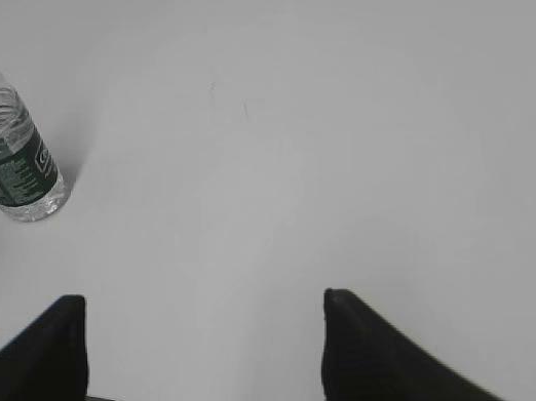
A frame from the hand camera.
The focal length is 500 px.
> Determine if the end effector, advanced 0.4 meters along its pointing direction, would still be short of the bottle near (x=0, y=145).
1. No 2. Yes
1
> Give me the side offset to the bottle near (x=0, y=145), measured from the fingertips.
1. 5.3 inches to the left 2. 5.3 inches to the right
1
